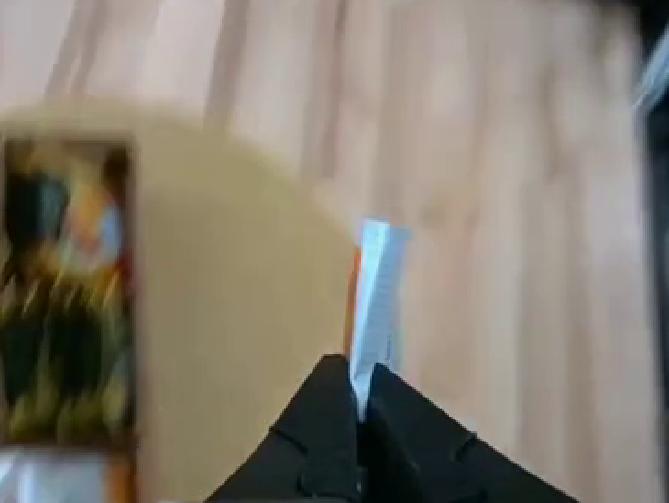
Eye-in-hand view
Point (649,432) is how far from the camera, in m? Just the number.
0.486
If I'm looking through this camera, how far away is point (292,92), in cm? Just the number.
45.4
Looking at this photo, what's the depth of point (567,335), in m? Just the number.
0.484
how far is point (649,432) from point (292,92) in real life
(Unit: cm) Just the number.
39.5
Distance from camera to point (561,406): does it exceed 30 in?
No.
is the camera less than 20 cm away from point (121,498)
No.
